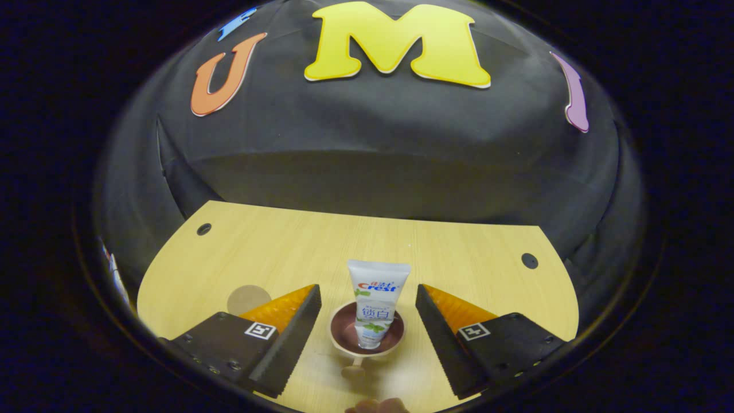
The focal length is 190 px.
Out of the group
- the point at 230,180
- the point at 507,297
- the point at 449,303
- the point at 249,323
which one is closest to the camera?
the point at 249,323

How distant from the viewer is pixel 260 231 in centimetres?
38.5

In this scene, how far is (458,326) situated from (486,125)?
361 mm

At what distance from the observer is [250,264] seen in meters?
0.30

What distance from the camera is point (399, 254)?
32.6cm

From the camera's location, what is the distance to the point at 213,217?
44.9 cm

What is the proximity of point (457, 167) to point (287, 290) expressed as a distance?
393mm

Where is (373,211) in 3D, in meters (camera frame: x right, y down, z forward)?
(0.024, -0.034, 0.441)

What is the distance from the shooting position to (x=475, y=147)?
28.5cm

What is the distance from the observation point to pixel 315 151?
356 millimetres

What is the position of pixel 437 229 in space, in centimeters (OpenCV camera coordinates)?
(16.2, 1.3, 38.6)

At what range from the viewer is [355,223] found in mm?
408

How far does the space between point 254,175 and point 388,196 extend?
352 mm

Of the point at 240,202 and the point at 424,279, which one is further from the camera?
the point at 240,202

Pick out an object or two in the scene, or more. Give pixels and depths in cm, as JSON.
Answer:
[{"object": "desktop", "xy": [458, 252], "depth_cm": 32.9}]

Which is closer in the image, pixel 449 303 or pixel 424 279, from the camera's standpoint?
pixel 449 303

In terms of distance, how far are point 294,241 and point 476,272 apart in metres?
0.35

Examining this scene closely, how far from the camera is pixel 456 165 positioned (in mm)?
322
